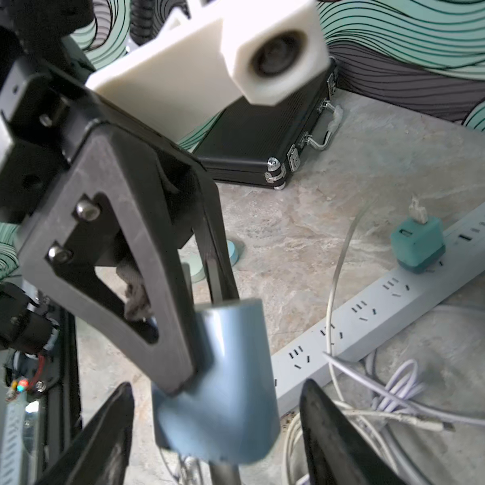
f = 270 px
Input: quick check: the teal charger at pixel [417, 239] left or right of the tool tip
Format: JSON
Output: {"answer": "right"}
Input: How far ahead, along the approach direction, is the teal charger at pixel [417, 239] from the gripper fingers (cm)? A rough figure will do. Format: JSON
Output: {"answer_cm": 18}
